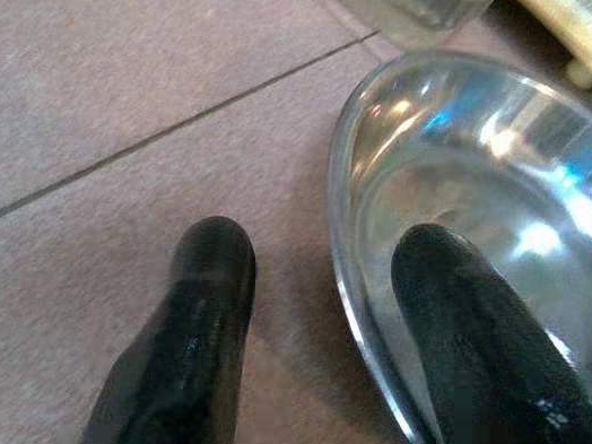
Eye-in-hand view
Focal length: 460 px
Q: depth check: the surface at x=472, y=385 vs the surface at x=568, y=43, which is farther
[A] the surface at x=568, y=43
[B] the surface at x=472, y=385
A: A
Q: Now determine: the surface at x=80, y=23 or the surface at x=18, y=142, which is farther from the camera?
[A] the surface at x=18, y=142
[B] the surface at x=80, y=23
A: B
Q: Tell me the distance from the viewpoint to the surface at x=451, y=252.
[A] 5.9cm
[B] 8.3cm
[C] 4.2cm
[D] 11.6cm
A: B
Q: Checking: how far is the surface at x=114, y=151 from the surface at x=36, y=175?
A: 2.0cm
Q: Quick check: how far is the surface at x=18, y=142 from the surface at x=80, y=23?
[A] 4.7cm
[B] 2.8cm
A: A
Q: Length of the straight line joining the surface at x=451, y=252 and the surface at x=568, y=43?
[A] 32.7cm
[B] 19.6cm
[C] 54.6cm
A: B
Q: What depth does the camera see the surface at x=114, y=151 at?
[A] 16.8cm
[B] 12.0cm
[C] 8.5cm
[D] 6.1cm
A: B
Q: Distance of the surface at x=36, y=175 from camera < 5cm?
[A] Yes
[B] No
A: B
